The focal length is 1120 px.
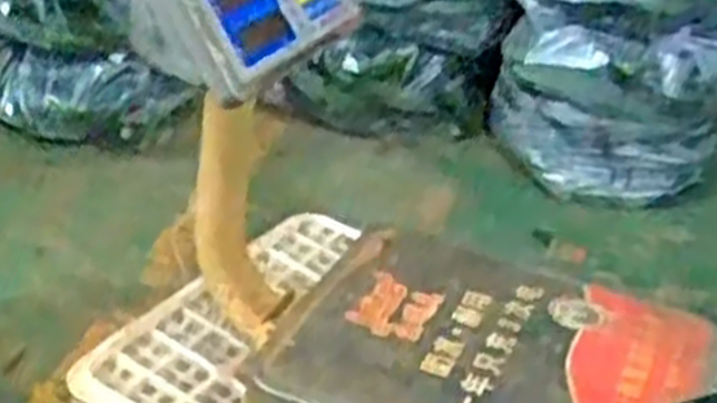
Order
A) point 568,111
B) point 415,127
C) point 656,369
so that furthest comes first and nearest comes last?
1. point 415,127
2. point 568,111
3. point 656,369

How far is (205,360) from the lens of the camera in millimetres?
1013

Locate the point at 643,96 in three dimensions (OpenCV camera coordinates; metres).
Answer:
(0.451, -0.167, 1.791)

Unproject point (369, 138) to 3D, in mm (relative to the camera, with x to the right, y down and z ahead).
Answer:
(19, -113, 1993)

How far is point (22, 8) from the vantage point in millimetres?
1642

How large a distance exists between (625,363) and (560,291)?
4.23 inches

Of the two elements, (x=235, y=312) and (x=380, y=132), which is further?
(x=380, y=132)

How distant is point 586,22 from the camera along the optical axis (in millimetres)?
1774

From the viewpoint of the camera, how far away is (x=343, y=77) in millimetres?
1907

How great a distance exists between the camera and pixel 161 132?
1709 mm

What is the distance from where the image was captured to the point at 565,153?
1.814 meters

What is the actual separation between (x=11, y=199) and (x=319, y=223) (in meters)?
0.650

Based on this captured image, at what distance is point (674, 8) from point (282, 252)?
3.010 ft

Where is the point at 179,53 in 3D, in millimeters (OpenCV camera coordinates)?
(-134, -111, 826)

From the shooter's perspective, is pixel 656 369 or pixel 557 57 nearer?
pixel 656 369

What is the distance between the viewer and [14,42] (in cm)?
167.4

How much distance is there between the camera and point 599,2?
5.816 ft

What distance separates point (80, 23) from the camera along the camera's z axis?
1630mm

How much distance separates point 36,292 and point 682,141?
104.8 cm

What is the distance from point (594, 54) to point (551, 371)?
0.936 metres

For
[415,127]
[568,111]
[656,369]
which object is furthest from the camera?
[415,127]

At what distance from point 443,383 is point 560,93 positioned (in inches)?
37.62

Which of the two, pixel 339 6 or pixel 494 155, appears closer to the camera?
pixel 339 6
